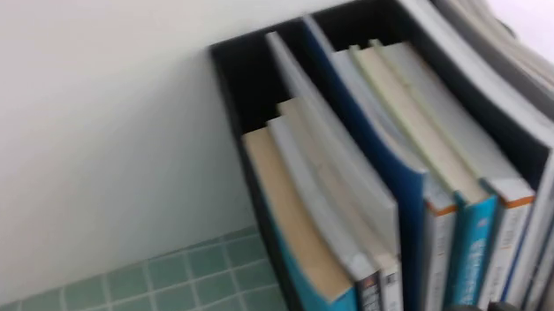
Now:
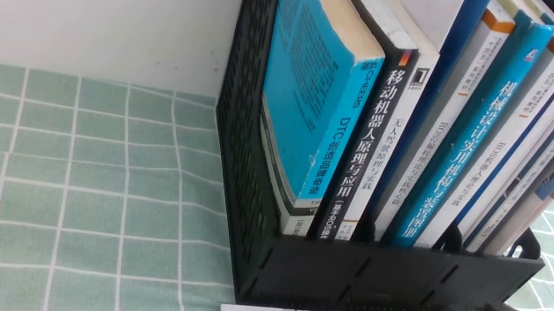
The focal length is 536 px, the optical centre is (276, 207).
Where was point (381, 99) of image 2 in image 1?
[368, 304]
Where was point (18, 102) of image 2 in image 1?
[107, 308]
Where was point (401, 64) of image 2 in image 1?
[369, 284]
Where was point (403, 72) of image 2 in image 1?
[375, 286]
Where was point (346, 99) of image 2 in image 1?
out of view
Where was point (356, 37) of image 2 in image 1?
[325, 272]
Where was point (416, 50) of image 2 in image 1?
[376, 272]
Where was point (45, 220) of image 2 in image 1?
out of view
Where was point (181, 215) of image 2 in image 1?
out of view
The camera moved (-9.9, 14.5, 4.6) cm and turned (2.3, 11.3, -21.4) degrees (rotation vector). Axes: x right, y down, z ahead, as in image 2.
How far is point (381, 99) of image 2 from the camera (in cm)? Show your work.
Match in image 1: (368, 304)
Lens distortion: small
Without the rotation = (368, 304) rotated by (-2.3, -11.3, 21.4) degrees = (219, 333)
Shift in y = 333 - 99 = 234 px
Pixels from centre = 333 - 207 = 126 px
Depth = (focal length * move down - pixels from centre * move ahead) / shift = (536 * 14.5 - 126 * 4.6) / 234 = (7772 - 579.6) / 234 = 7192.4 / 234 = 30.7 cm
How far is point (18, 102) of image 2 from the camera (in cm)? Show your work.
Match in image 1: (107, 308)
Lens distortion: small
Without the rotation = (107, 308) rotated by (-2.3, -11.3, 21.4) degrees = (-51, 244)
Shift in y = 244 - 102 = 142 px
Pixels from centre = 244 - 207 = 37 px
Depth = (focal length * move down - pixels from centre * move ahead) / shift = (536 * 14.5 - 37 * 4.6) / 142 = (7772 - 170.2) / 142 = 7601.8 / 142 = 53.5 cm
